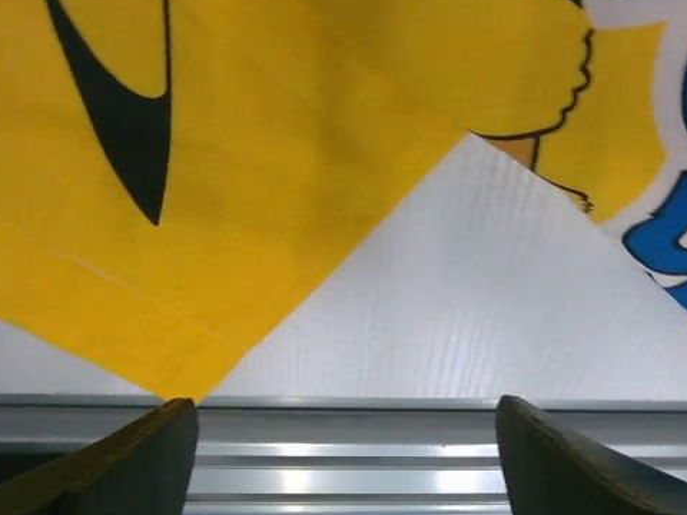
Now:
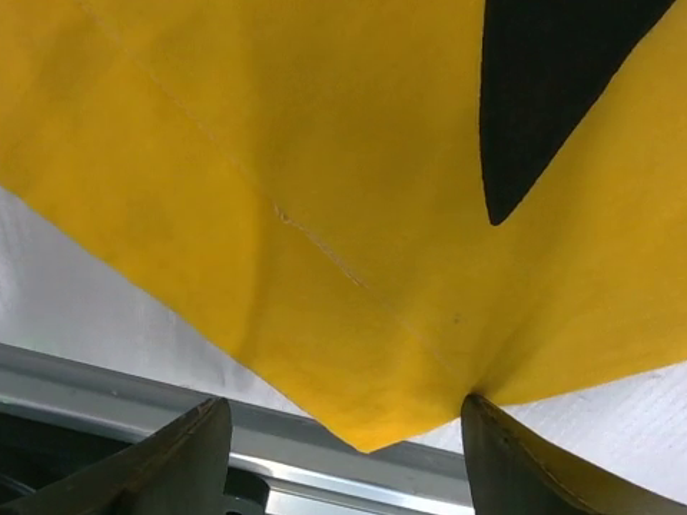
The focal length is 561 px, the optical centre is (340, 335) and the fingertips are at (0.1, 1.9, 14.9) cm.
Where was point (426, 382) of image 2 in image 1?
[195, 341]
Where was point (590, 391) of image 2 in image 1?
[292, 318]
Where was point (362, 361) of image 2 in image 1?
[148, 334]
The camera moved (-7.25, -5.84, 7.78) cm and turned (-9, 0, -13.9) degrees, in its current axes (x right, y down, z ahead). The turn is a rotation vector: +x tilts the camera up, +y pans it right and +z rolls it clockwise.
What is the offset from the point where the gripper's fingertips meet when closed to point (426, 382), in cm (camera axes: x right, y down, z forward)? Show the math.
Same point in image 1: (195, 341)
Lens distortion: small
Without the rotation = (195, 341) rotated by (9, 0, 13.9) degrees = (206, 217)
Shift in x = 206 − 426 = -220 px
Pixels from centre = 206 − 340 = -134 px
Depth = (focal length × move right − pixels from centre × move ahead) ÷ shift = (561 × (-7.25) − (-134) × 7.78) ÷ (-220) = (-4067.25 − (-1042.52)) ÷ (-220) = -3024.73 ÷ (-220) = 13.7 cm
Right of the camera = (x − centre x) × depth ÷ focal length = (426 − 340) × 13.7 ÷ 561 = 2.1 cm
Down from the camera = (y − centre y) × depth ÷ focal length = (382 − 335) × 13.7 ÷ 561 = 1.1 cm
From the fingertips = (right, down, depth) − fingertips = (2.1, 1.1, 13.7) − (0.1, 1.9, 14.9) = (2.0, -0.8, -1.2) cm
Is that point where the fingertips would close? maybe
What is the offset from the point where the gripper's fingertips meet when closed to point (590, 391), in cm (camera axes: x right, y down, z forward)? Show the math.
Same point in image 1: (292, 318)
Lens distortion: small
Without the rotation = (292, 318) rotated by (9, 0, 13.9) degrees = (307, 218)
Shift in x = 307 − 590 = -283 px
Pixels from centre = 307 − 340 = -33 px
Depth = (focal length × move right − pixels from centre × move ahead) ÷ shift = (561 × (-7.25) − (-33) × 7.78) ÷ (-283) = (-4067.25 − (-256.74)) ÷ (-283) = -3810.51 ÷ (-283) = 13.5 cm
Right of the camera = (x − centre x) × depth ÷ focal length = (590 − 340) × 13.5 ÷ 561 = 6.0 cm
Down from the camera = (y − centre y) × depth ÷ focal length = (391 − 335) × 13.5 ÷ 561 = 1.3 cm
From the fingertips = (right, down, depth) − fingertips = (6.0, 1.3, 13.5) − (0.1, 1.9, 14.9) = (5.9, -0.6, -1.4) cm
Is that point where the fingertips would close? no
